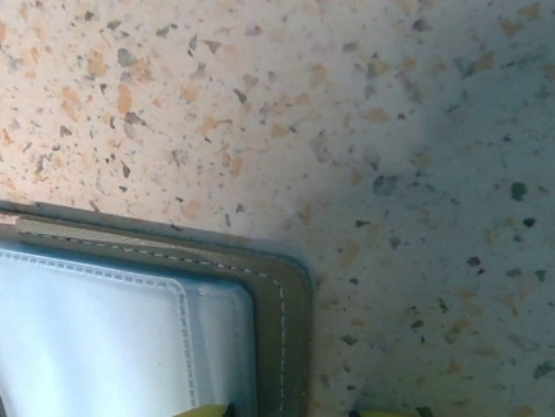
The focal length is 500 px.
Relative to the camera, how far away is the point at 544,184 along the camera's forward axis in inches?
2.57

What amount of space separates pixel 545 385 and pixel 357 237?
3.6 centimetres

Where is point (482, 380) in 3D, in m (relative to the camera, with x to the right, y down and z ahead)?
(0.032, 0.027, 0.076)

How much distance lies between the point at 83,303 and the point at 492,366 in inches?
2.97

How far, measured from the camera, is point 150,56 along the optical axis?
0.263 feet

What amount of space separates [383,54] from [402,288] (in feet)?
0.113

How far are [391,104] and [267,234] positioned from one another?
0.093 ft

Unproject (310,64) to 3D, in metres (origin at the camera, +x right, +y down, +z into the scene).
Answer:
(0.005, -0.020, 0.072)

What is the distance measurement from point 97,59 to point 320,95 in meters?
0.038

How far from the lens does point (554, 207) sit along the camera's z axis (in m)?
0.066

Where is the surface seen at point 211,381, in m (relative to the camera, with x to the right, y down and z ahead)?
(-0.012, 0.032, 0.091)

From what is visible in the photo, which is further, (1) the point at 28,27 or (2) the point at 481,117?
(1) the point at 28,27

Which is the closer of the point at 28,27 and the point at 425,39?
the point at 425,39

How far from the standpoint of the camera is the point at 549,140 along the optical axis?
2.51 inches

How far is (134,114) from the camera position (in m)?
0.084

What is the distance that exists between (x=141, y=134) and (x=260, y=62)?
2.5cm

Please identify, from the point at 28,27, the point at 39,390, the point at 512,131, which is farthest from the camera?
the point at 39,390

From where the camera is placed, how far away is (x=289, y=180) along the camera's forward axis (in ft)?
0.256

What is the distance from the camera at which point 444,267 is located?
73 millimetres

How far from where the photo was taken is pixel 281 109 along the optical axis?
75 millimetres

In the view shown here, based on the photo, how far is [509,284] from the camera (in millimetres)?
71

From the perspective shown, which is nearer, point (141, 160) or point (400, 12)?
point (400, 12)

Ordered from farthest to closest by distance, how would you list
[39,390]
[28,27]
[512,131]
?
[39,390] > [28,27] > [512,131]
